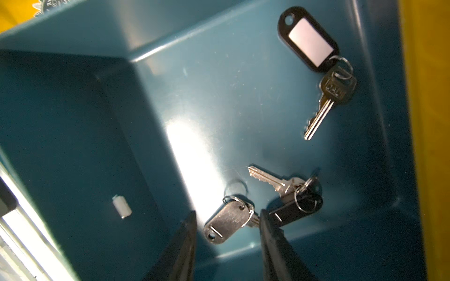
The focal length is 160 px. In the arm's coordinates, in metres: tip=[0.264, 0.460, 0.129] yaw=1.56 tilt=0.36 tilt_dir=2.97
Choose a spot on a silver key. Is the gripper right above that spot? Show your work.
Silver key: pixel (267, 178)
Where the gripper would land: (221, 194)
Gap right in the picture: about 0.038 m
Gap up in the picture: about 0.014 m
Picture right, in the arm's axes = (cos(yaw), sin(yaw)) = (cos(1.56), sin(1.56)) = (0.011, 1.000)
Picture up, in the arm's axes = (-sin(yaw), cos(yaw)) = (-1.000, 0.011)
Move = gap right * picture right + gap up * picture up = 0.038 * (0.011, 1.000) + 0.014 * (-1.000, 0.011) = (-0.014, 0.038) m
Target = tip + move = (0.264, 0.460) + (-0.014, 0.038) = (0.250, 0.498) m
Length of the move = sqrt((-0.014)^2 + 0.038^2) = 0.040 m
Lined up (within 0.02 m)? 0.040 >= 0.02, so no
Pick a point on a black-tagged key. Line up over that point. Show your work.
Black-tagged key: pixel (225, 222)
Where the gripper would land: (221, 194)
Gap right in the picture: about 0.003 m
Gap up in the picture: about -0.024 m
Picture right, in the arm's axes = (cos(yaw), sin(yaw)) = (cos(1.56), sin(1.56)) = (0.011, 1.000)
Picture up, in the arm's axes = (-sin(yaw), cos(yaw)) = (-1.000, 0.011)
Move = gap right * picture right + gap up * picture up = 0.003 * (0.011, 1.000) + (-0.024) * (-1.000, 0.011) = (0.024, 0.003) m
Target = tip + move = (0.264, 0.460) + (0.024, 0.003) = (0.288, 0.463) m
Length of the move = sqrt(0.024^2 + 0.003^2) = 0.024 m
Lined up already (within 0.02 m)? 0.024 >= 0.02, so no
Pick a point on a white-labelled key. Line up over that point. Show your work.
White-labelled key: pixel (337, 89)
Where the gripper would land: (221, 194)
Gap right in the picture: about 0.081 m
Gap up in the picture: about 0.080 m
Picture right, in the arm's axes = (cos(yaw), sin(yaw)) = (cos(1.56), sin(1.56)) = (0.011, 1.000)
Picture up, in the arm's axes = (-sin(yaw), cos(yaw)) = (-1.000, 0.011)
Move = gap right * picture right + gap up * picture up = 0.081 * (0.011, 1.000) + 0.080 * (-1.000, 0.011) = (-0.079, 0.082) m
Target = tip + move = (0.264, 0.460) + (-0.079, 0.082) = (0.185, 0.542) m
Length of the move = sqrt((-0.079)^2 + 0.082^2) = 0.114 m
Lined up already (within 0.02 m)? 0.114 >= 0.02, so no
